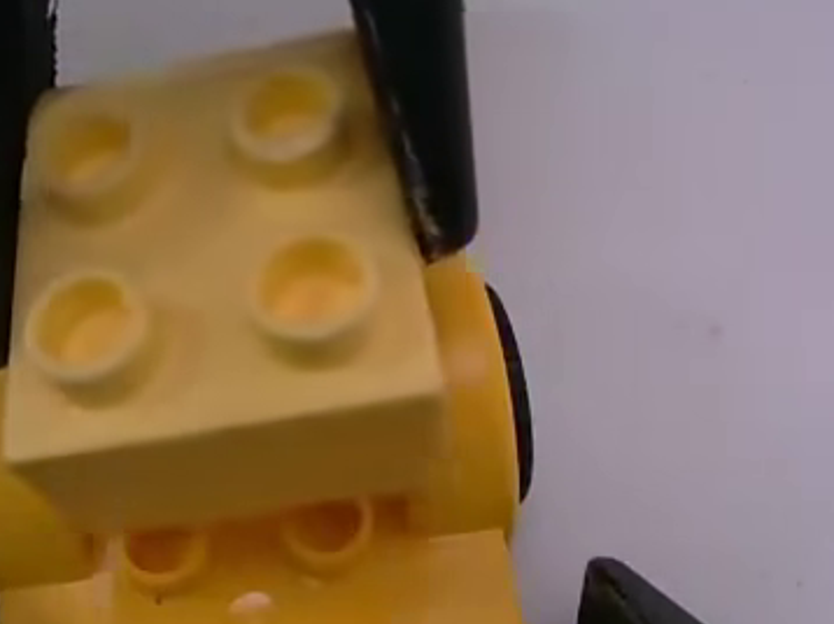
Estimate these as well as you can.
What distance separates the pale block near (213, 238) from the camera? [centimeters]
Around 8 cm.
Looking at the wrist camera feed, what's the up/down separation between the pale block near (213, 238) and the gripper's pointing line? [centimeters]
Up by 4 cm.
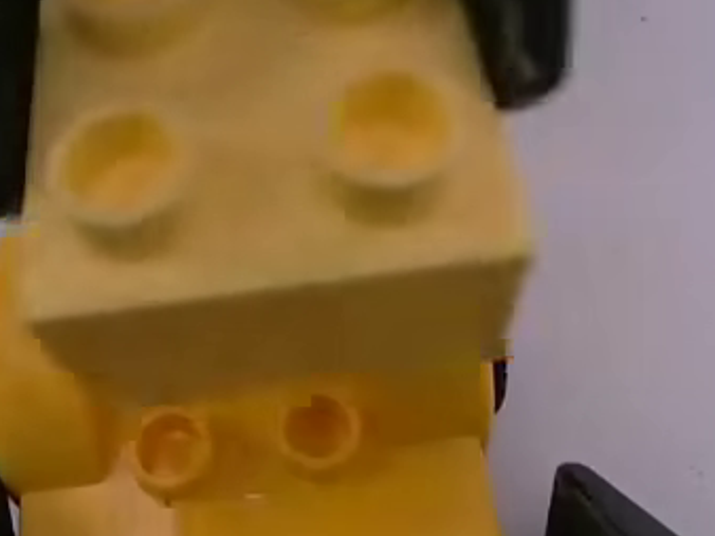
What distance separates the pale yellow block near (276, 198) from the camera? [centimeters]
Around 5 cm.
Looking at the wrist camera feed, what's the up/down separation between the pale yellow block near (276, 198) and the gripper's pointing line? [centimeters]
Up by 5 cm.
